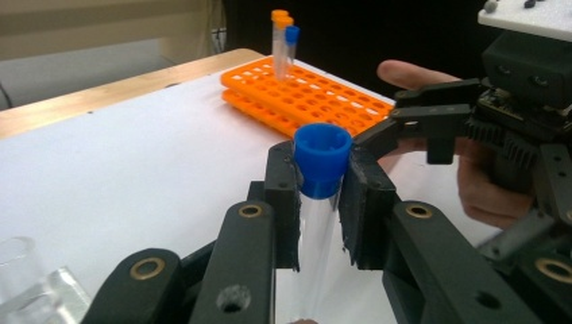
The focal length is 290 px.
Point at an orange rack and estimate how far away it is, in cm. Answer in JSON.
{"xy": [297, 101], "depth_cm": 37.3}
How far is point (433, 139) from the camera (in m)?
0.197
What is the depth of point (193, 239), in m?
0.255
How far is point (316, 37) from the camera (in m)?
1.213
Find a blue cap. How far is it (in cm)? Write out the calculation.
Location: (323, 139)
Endpoints: (323, 123), (323, 197)
Size in pixels = 197 - 123 = 74 px
Real size: about 2.7 cm
Depth = focal length * real size / size in pixels = 290 * 2.7 / 74 = 10.6 cm
